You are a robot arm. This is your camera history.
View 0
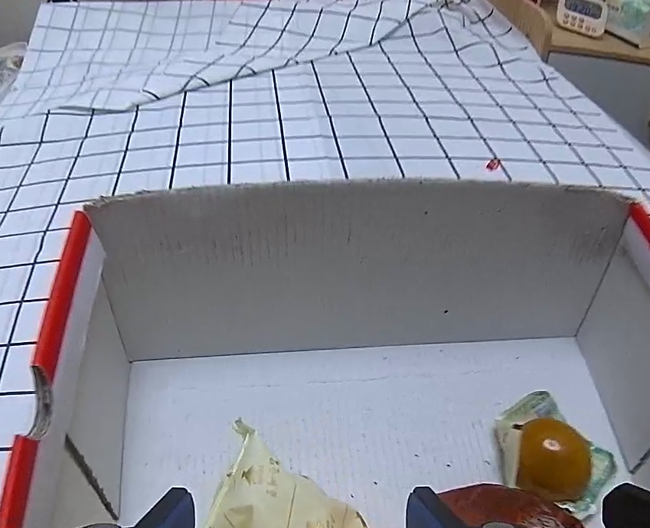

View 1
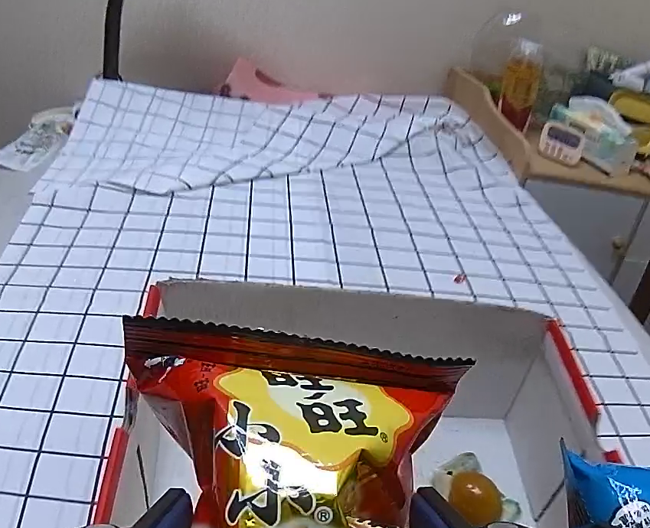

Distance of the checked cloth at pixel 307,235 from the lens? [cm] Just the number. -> 64.5
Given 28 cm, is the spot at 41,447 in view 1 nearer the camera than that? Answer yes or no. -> No
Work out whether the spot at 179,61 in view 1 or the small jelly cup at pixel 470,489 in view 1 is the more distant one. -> spot at 179,61 in view 1
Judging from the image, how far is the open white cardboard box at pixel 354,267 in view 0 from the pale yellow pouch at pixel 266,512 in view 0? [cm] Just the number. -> 12.9
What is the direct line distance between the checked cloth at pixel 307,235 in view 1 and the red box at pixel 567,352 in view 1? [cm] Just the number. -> 34.8
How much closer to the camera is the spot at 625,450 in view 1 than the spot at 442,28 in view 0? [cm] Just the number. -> 29.0
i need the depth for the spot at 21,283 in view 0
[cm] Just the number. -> 36.1
